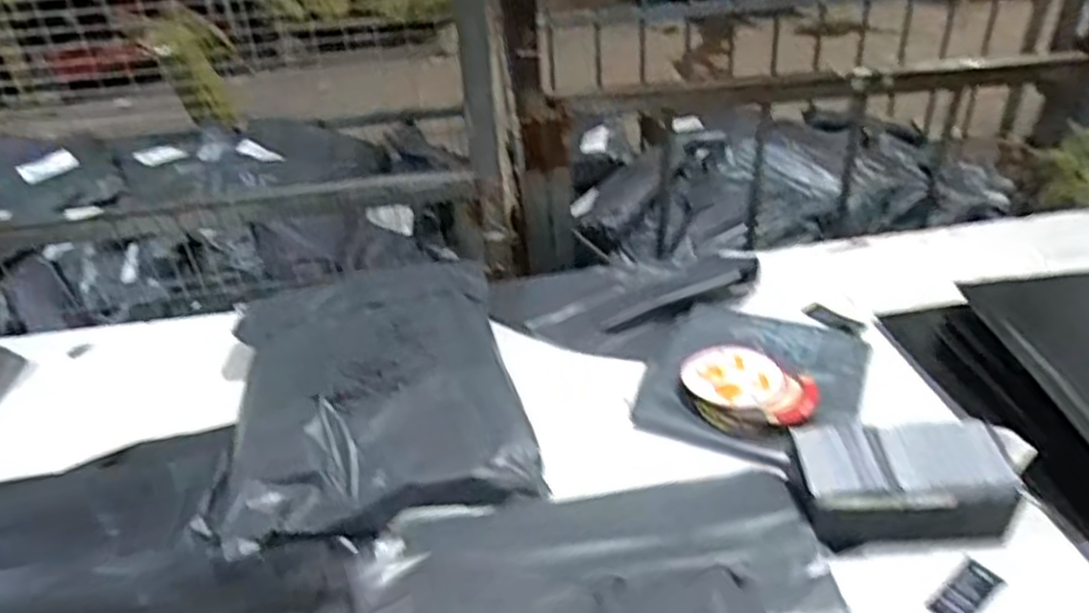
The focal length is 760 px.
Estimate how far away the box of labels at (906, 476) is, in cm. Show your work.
Edges: (808, 502), (1021, 483)
True size ≈ 23.4 cm
Apparent size = √((1021 − 808)² + (502 − 483)²) = 214 px
Depth = focal length × true size ÷ apparent size = 760 × 23.4 ÷ 214 = 83.1 cm
